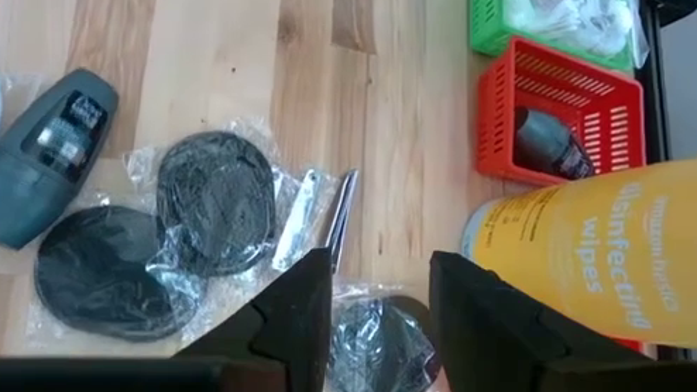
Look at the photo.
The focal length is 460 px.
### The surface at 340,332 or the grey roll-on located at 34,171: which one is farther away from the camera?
surface at 340,332

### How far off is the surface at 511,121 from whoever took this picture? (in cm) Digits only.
35

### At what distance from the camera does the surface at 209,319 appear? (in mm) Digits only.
291

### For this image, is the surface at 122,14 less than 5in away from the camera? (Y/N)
N

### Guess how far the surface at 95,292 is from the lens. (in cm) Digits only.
26

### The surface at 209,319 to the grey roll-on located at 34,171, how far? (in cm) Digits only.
13

